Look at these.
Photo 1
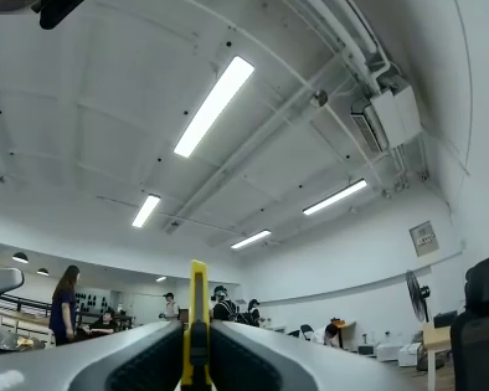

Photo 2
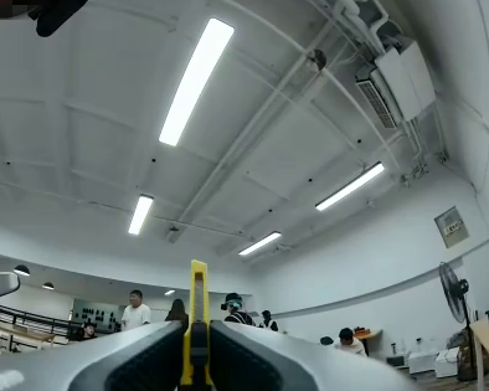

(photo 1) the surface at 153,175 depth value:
3.40m
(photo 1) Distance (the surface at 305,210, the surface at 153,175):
3.03m
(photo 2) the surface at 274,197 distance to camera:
3.86m
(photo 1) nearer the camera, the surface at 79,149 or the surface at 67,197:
the surface at 79,149
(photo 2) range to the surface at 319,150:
3.09m
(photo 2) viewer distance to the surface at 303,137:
2.87m
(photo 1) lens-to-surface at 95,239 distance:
3.41m
